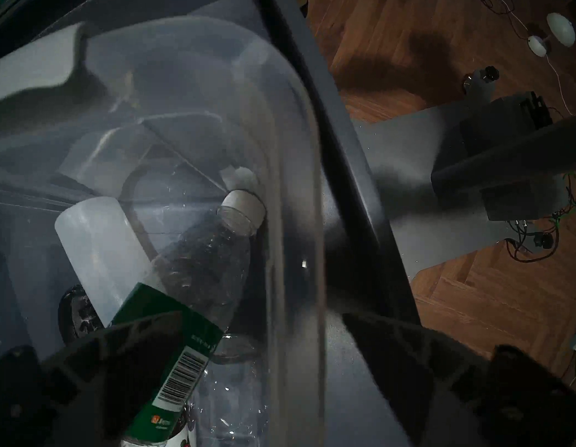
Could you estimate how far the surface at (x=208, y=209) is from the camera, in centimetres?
20.8
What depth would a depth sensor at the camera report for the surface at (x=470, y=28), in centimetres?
103.0
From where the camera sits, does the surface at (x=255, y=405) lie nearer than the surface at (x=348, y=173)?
no
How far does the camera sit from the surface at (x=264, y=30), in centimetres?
21.9
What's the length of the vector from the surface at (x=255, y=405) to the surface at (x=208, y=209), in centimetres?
17.3
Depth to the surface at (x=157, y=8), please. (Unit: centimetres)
22.5
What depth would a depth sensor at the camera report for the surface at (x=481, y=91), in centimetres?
96.6
